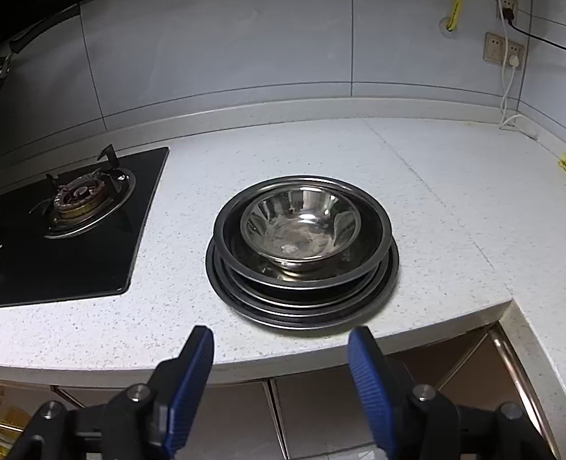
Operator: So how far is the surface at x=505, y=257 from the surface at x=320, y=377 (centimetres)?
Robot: 27.7
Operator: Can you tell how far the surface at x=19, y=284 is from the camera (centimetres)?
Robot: 32.4
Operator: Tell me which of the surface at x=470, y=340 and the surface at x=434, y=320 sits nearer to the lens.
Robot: surface at x=434, y=320
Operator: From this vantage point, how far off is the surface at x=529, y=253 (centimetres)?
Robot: 33.0
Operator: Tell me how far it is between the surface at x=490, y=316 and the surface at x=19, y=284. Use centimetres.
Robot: 61.3
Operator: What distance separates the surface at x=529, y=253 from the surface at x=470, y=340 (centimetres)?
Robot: 14.7
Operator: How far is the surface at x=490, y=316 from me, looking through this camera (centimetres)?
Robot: 29.1
